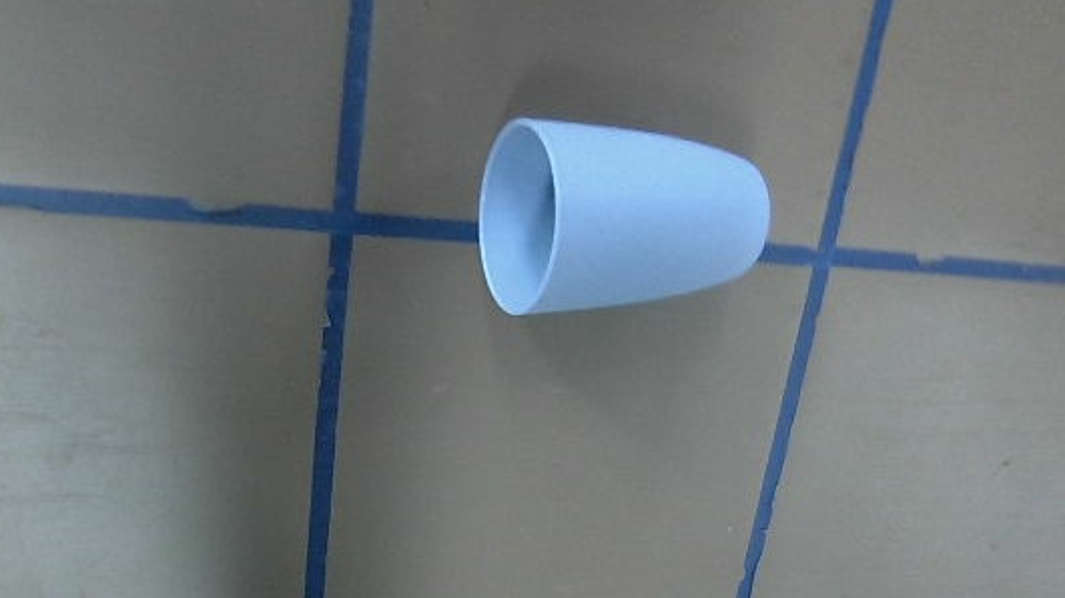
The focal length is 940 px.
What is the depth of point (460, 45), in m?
0.390
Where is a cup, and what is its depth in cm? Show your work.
Position in the image: (598, 213)
Opposite edges: (480, 216), (769, 216)
Span in pixels = 769 − 480 = 289 px
Actual span ≈ 11.9 cm
Depth = focal length × actual span / span in pixels = 940 × 11.9 / 289 = 38.7 cm
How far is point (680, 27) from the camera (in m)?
0.409
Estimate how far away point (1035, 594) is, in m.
0.573
